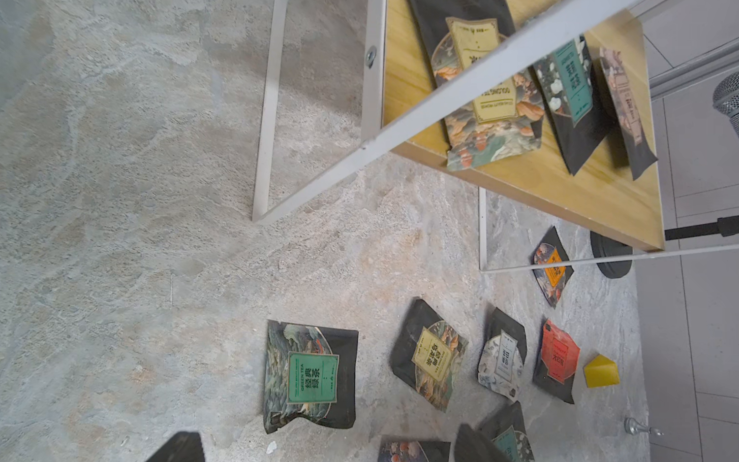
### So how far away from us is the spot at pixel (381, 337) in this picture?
30.9 centimetres.

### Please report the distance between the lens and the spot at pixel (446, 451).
32.8 centimetres.

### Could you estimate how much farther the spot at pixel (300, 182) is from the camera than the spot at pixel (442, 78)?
12.9 centimetres.

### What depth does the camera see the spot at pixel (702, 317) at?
62.4 centimetres.

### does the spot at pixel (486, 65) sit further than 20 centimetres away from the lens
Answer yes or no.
No.

